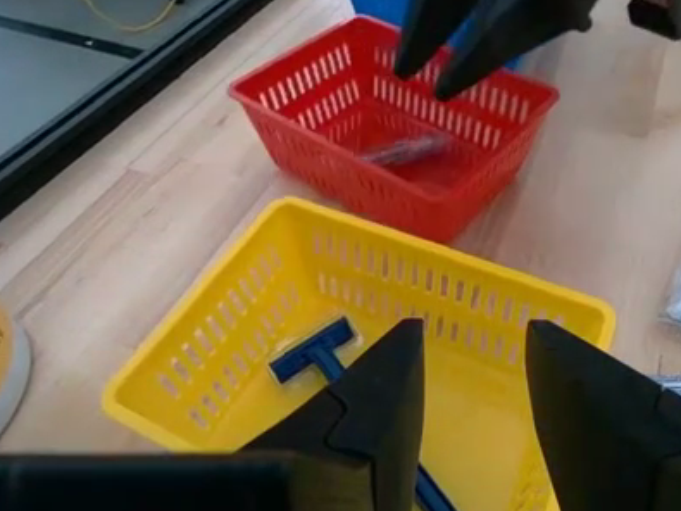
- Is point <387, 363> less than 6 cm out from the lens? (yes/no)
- No
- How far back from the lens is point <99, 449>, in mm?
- Around 253 mm
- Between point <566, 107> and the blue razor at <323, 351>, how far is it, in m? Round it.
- Around 0.25 m
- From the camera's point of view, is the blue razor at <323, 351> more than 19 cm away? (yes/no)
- Yes
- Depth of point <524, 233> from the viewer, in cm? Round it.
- Around 30 cm
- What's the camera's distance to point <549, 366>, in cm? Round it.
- Around 9 cm
